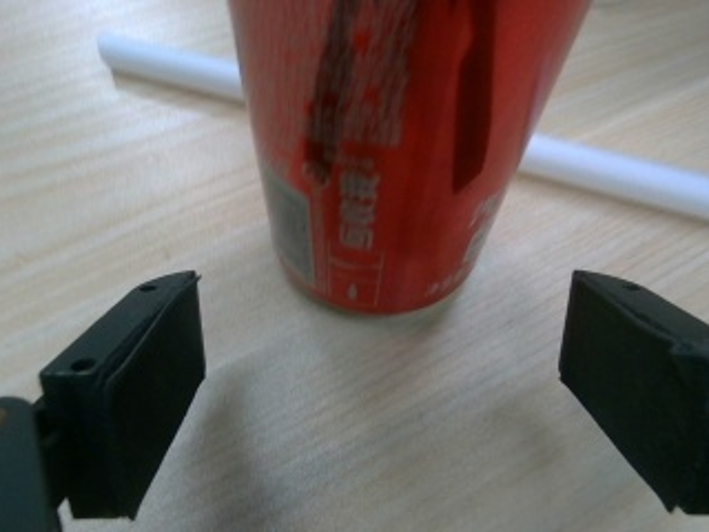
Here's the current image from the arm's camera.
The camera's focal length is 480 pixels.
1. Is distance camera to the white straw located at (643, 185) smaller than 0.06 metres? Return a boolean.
false
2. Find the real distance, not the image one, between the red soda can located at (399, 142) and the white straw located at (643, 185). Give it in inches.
4.2
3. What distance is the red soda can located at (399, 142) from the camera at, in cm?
7.3
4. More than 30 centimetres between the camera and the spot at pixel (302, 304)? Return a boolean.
false
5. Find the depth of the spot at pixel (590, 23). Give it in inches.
7.7
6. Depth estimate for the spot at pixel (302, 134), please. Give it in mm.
77
